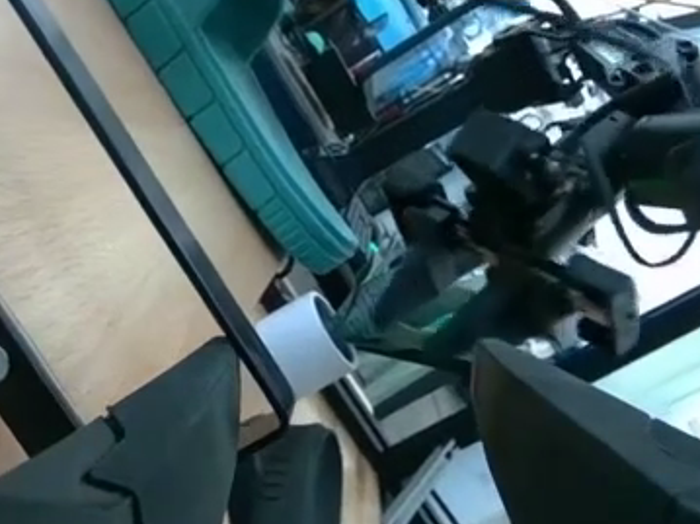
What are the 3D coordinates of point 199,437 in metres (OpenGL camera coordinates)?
(-0.018, -0.021, -0.074)

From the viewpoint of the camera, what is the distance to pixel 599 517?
0.071m

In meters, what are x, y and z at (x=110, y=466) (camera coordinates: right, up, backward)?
(-0.024, -0.020, -0.060)

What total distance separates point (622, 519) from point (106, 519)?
0.167ft

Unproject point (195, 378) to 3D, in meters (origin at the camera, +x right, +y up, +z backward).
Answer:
(-0.021, -0.016, -0.084)

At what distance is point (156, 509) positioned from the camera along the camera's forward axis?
2.34 inches

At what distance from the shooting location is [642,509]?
2.53 inches

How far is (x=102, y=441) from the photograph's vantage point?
0.066m

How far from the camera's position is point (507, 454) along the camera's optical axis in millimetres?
92

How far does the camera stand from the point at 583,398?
8.3 cm

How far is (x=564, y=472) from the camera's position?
78 millimetres

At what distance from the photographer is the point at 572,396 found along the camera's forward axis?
83 millimetres

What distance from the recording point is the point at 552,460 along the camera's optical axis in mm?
80
